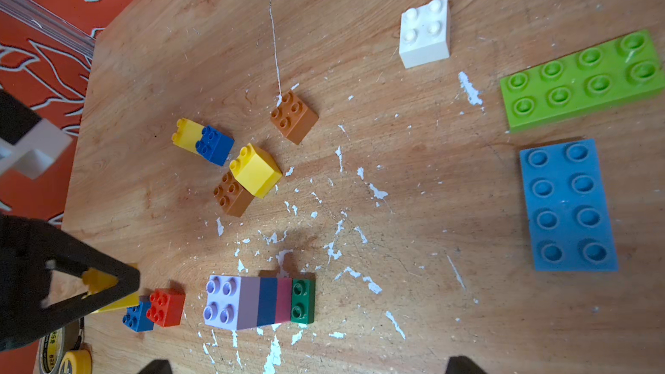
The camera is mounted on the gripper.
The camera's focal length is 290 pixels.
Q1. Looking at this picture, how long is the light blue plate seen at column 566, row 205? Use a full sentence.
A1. Judging from the image, the light blue plate seen at column 566, row 205 is about 6.4 centimeters long.

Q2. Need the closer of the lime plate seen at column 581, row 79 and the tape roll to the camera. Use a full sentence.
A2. Comparing the lime plate seen at column 581, row 79 with the tape roll, the nearer to the camera is the lime plate.

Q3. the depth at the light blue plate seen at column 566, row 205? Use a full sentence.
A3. In this image, the depth of the light blue plate seen at column 566, row 205 is roughly 15.1 centimeters.

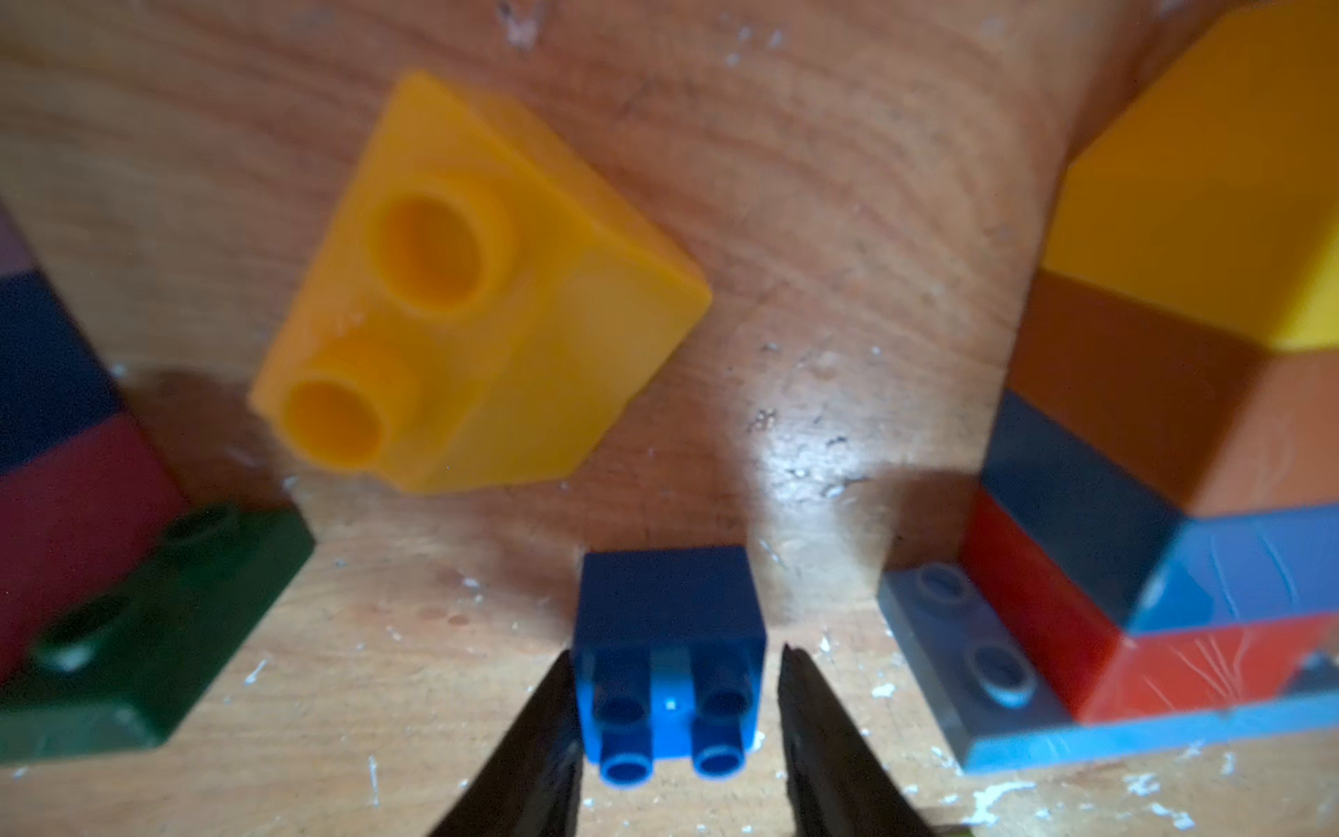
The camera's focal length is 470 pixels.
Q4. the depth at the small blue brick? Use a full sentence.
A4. In this image, the depth of the small blue brick is roughly 7.8 centimeters.

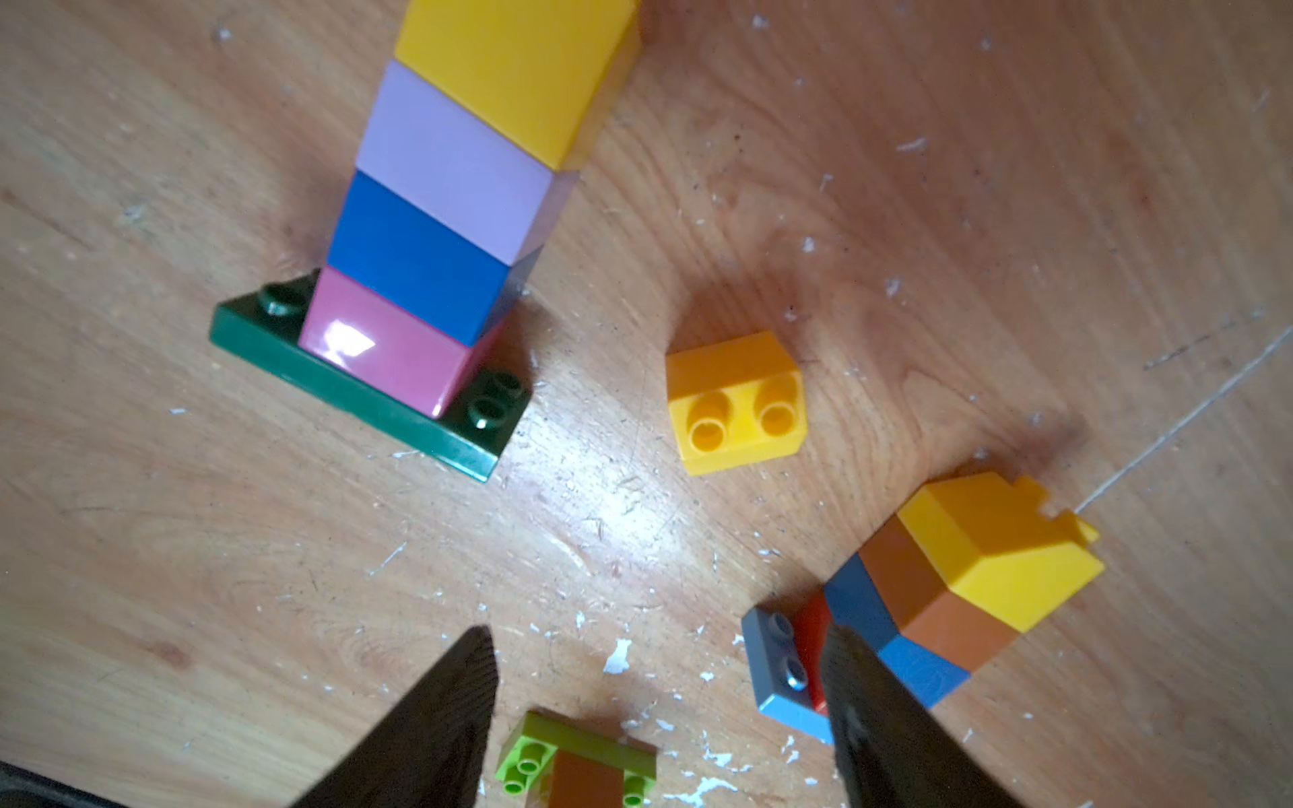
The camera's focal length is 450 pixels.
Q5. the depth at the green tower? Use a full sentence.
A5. In this image, the depth of the green tower is roughly 9.2 centimeters.

